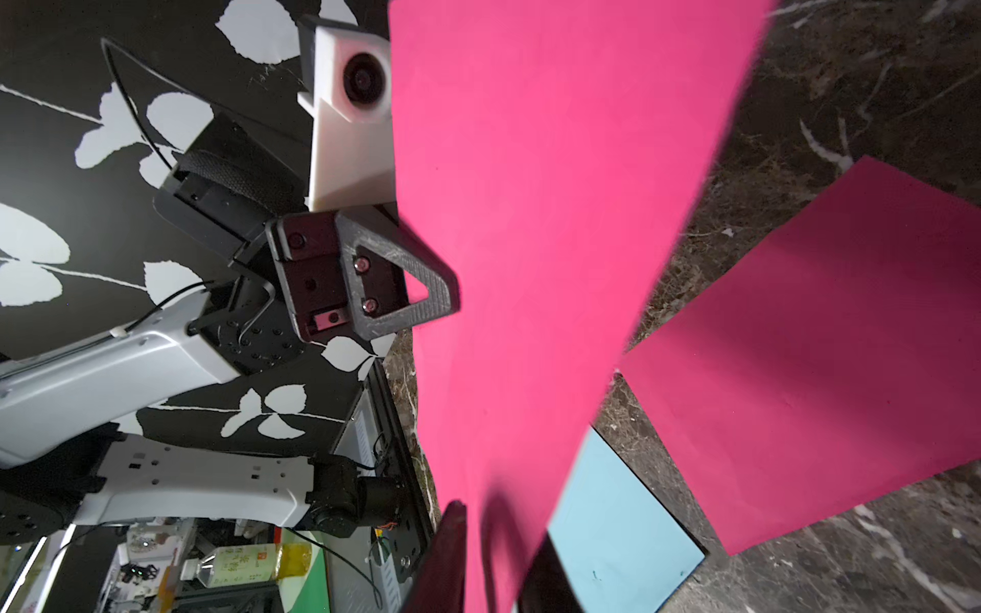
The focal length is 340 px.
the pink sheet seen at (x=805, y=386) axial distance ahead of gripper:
0.11 metres
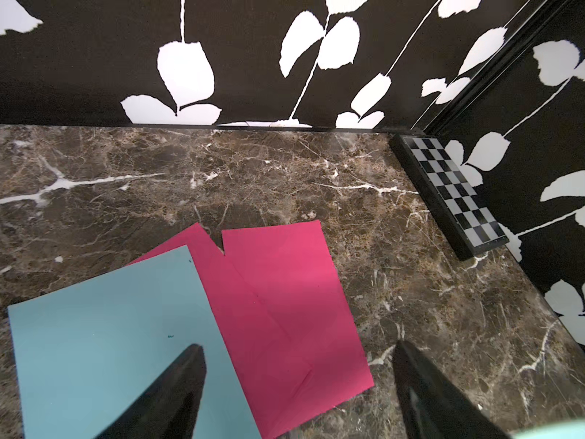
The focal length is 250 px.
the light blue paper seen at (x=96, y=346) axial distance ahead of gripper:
0.08 metres
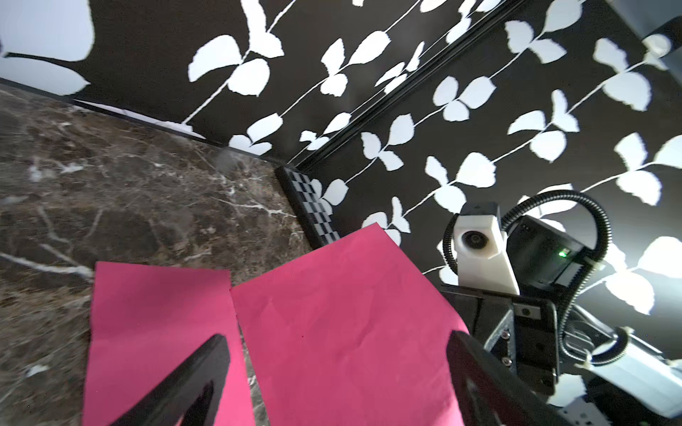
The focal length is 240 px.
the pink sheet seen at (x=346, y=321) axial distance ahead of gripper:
0.05 metres
